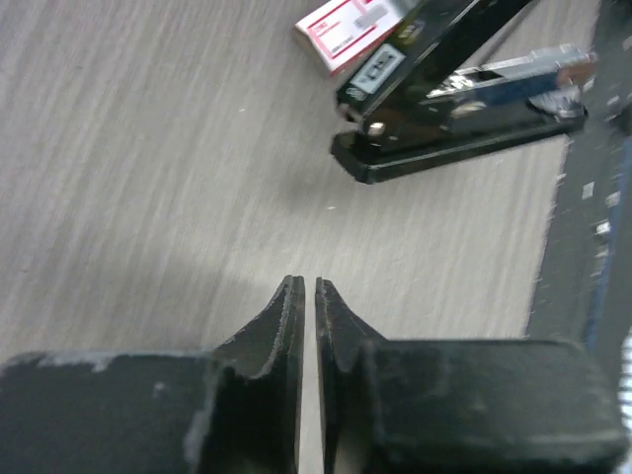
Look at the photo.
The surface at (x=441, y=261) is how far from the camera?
0.279 metres, roughly.
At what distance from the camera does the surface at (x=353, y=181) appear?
That's 0.265 metres.
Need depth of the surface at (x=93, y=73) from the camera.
The depth is 0.227 metres.
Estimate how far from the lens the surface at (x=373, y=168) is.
Its depth is about 0.155 metres.
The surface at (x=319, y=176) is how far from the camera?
I'd say 0.259 metres.
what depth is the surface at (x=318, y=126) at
About 0.262 metres.
